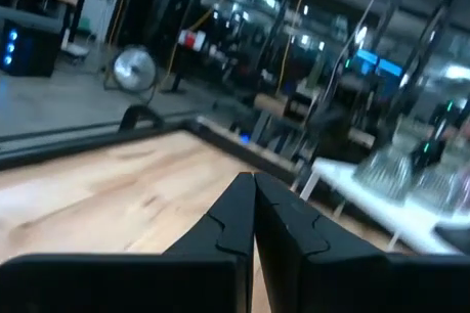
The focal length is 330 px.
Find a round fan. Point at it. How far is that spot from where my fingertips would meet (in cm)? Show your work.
Where the fingertips would meet: at (255, 190), depth ≈ 11.0 cm
Round fan: at (132, 66), depth ≈ 408.8 cm
Forward = object depth - fingertip depth = 408.8 - 11.0 = 397.8 cm
Right of the fingertips ≈ -114.3 cm
Down from the fingertips ≈ -83.3 cm
Distance = √(forward² + right² + down²) = √(397.8² + (-114.3)² + (-83.3)²) = 422.2 cm
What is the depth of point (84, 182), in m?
0.459
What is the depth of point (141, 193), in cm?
49.0
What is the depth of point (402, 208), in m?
0.405
